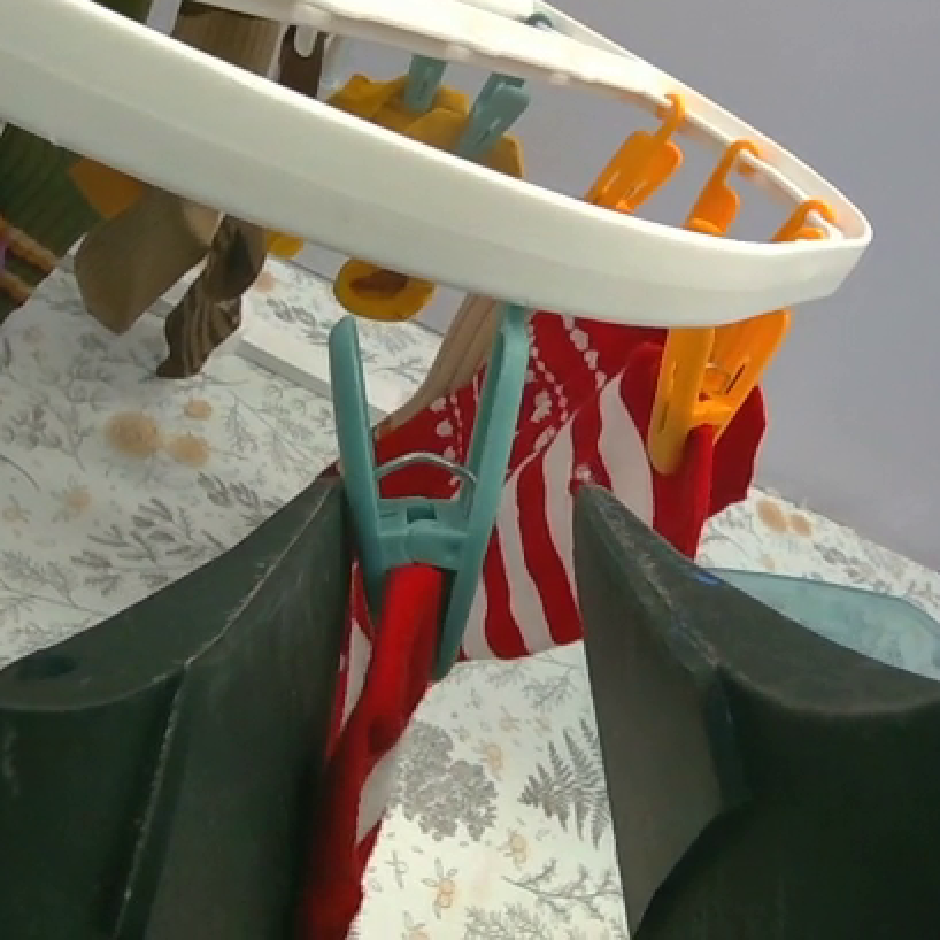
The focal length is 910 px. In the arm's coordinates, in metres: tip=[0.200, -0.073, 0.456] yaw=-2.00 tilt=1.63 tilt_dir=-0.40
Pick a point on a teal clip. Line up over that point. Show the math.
Teal clip: pixel (398, 532)
Spot straight below the gripper: (460, 505)
Error right in the image ≈ -0.012 m
Error up in the image ≈ -0.011 m
Image right, in the arm's axes = (cos(yaw), sin(yaw)) = (cos(-2.00), sin(-2.00)) = (-0.416, -0.909)
Image up, in the arm's axes = (-sin(yaw), cos(yaw)) = (0.909, -0.416)
Move = error right · image right + error up · image up = -0.012 · (-0.416, -0.909) + (-0.011) · (0.909, -0.416) = (-0.005, 0.015) m
Target = tip + move = (0.200, -0.073) + (-0.005, 0.015) = (0.195, -0.058) m
Distance to move = √((-0.005)² + 0.015²) = 0.016 m
Lined up before moving (within 0.02 m)? 0.016 < 0.02, so yes
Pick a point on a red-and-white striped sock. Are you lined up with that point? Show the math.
Red-and-white striped sock: pixel (525, 612)
Spot straight below the gripper: (460, 505)
Error right in the image ≈ 0.098 m
Error up in the image ≈ 0.074 m (measured in the arm's xy plane; from this camera angle, the point appears below the landing spot)
Image right, in the arm's axes = (cos(yaw), sin(yaw)) = (cos(-2.00), sin(-2.00)) = (-0.416, -0.909)
Image up, in the arm's axes = (-sin(yaw), cos(yaw)) = (0.909, -0.416)
Move = error right · image right + error up · image up = 0.098 · (-0.416, -0.909) + 0.074 · (0.909, -0.416) = (0.026, -0.120) m
Target = tip + move = (0.200, -0.073) + (0.026, -0.120) = (0.226, -0.193) m
Distance to move = √(0.026² + (-0.120)²) = 0.123 m
Lined up (within 0.02 m)? 0.123 ≥ 0.02, so no
